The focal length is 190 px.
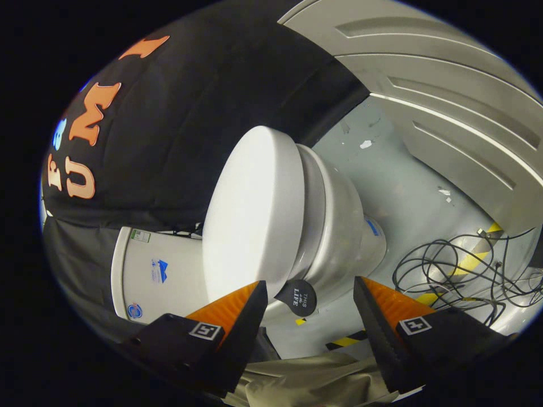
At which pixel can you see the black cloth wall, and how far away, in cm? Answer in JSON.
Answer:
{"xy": [179, 124], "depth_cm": 71.3}

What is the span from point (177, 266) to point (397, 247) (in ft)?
2.13

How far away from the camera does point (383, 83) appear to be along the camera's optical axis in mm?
193

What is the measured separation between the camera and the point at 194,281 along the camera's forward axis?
0.48 m

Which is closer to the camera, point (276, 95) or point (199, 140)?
point (276, 95)

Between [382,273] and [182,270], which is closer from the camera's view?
[382,273]

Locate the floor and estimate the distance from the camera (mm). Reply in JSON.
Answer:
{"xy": [394, 186], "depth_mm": 467}

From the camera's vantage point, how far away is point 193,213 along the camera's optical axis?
1.16 meters

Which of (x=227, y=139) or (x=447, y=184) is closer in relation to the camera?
(x=447, y=184)

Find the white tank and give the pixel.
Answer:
(154, 277)

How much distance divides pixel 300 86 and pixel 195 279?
97.4cm

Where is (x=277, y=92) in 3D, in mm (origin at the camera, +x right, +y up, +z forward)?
(-3, 584, 713)

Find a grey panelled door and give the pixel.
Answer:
(451, 107)

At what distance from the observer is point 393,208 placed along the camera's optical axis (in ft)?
1.47

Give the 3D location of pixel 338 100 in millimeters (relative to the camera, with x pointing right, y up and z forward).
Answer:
(316, 628, 787)

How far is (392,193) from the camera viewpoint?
46.5cm

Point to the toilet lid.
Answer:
(250,209)

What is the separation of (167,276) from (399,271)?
2.123 feet

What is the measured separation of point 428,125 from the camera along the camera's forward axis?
0.19m

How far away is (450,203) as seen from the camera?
0.30 meters

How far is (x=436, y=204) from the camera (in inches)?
13.35

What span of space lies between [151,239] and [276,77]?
882 mm
